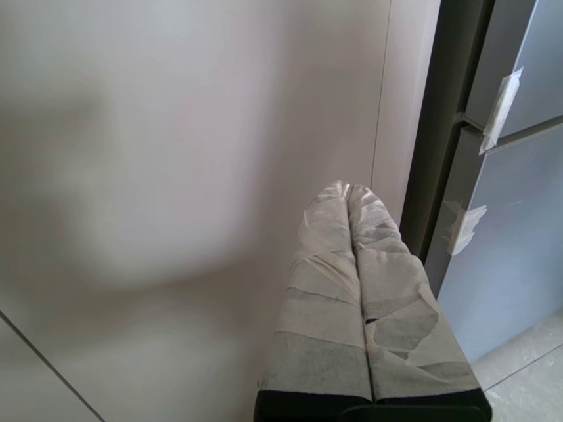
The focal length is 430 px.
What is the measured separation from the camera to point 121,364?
60.2 cm

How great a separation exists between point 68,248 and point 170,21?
0.243 m

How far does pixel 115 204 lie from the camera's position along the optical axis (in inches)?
17.18

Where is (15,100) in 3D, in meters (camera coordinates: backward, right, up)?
(-0.342, -0.200, 0.083)

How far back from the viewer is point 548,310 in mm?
1130

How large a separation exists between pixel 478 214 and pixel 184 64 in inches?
17.42

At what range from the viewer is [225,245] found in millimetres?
542

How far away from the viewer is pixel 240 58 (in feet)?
1.298

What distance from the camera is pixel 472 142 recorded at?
0.539 metres

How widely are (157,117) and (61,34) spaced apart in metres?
0.096

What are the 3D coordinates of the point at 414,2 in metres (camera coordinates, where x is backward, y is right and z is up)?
(-0.439, 0.135, 0.212)

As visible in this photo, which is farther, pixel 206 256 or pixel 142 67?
pixel 206 256

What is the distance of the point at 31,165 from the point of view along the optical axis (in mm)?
378

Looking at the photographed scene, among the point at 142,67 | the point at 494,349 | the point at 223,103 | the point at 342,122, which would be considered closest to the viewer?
the point at 142,67

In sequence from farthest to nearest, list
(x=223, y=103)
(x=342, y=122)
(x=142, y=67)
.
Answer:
(x=342, y=122) > (x=223, y=103) > (x=142, y=67)

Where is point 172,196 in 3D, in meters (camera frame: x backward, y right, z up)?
(-0.460, -0.113, 0.016)

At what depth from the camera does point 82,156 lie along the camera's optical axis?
392 mm

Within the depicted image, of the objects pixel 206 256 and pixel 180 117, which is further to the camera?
pixel 206 256

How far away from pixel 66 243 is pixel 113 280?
0.251 feet

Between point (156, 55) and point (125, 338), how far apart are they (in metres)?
0.370

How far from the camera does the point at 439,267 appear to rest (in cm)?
68.6

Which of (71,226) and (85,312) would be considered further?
(85,312)

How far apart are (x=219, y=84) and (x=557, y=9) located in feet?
1.110
